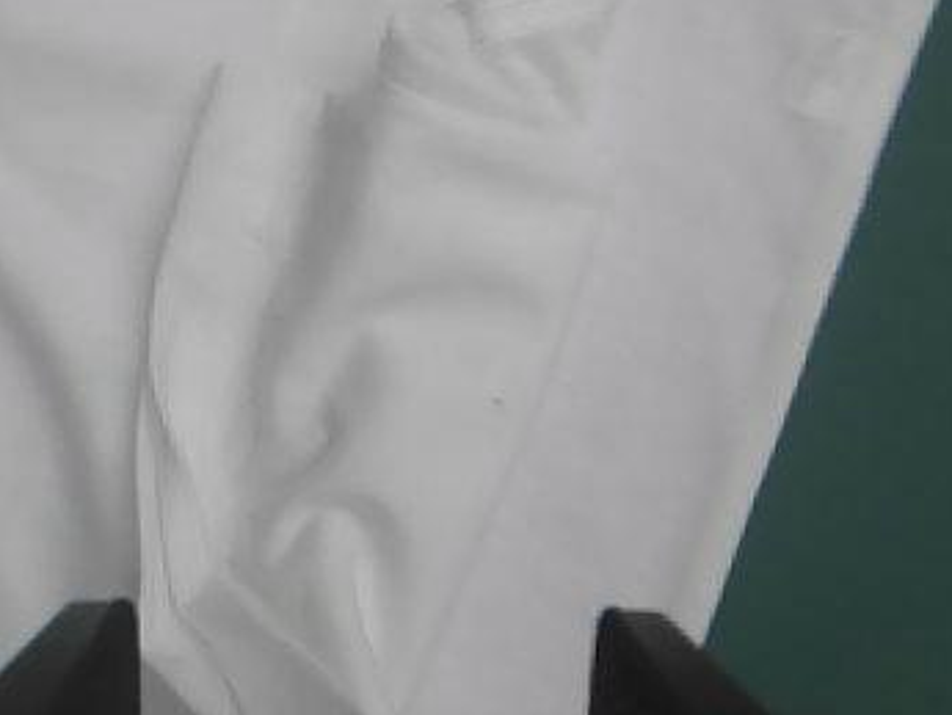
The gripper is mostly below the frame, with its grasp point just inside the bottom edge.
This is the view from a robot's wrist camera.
How far is the white T-shirt located at [48, 175] from where the fingertips are in cm? 18.7 cm
how much distance between gripper fingers and the hemmed sleeve located at [371, 263]
(Unit: cm) 17.9 cm
